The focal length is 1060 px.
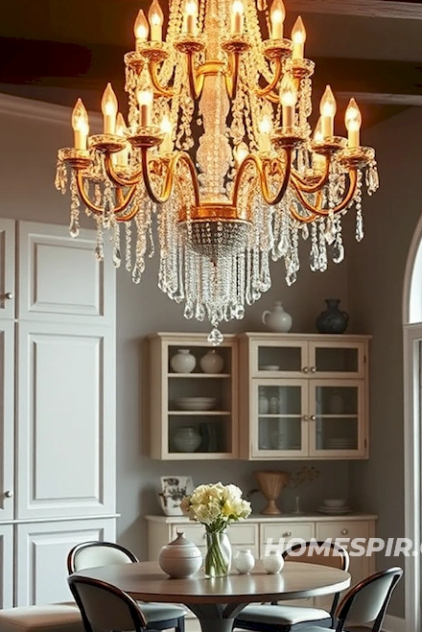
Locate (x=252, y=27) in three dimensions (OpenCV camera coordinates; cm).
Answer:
(17, -115, 421)

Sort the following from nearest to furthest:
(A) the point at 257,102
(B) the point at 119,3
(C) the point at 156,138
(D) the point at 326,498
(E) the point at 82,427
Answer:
(C) the point at 156,138 < (A) the point at 257,102 < (B) the point at 119,3 < (E) the point at 82,427 < (D) the point at 326,498

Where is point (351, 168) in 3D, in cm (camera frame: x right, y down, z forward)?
(54, -57, 409)

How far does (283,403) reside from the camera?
7.26m

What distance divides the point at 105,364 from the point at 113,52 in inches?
76.4

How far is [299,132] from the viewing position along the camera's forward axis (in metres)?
3.81

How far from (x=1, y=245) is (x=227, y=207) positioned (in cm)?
250

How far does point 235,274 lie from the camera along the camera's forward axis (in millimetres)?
4417

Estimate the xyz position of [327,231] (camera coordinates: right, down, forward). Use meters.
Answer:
(0.46, -0.34, 4.21)

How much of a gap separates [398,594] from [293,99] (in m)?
4.27

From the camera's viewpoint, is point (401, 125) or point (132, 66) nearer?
point (132, 66)

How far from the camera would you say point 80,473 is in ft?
21.2

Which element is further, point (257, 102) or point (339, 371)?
point (339, 371)

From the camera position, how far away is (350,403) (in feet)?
24.3

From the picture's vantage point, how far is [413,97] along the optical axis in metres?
6.13

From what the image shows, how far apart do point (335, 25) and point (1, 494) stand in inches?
127

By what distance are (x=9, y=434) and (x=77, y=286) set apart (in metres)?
1.01

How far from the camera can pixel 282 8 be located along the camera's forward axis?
3.93m

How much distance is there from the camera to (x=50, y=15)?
17.6ft

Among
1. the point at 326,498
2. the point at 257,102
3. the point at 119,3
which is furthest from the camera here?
the point at 326,498

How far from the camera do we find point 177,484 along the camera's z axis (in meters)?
7.16

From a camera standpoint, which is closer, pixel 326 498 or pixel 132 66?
pixel 132 66

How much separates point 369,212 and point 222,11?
3.63 meters
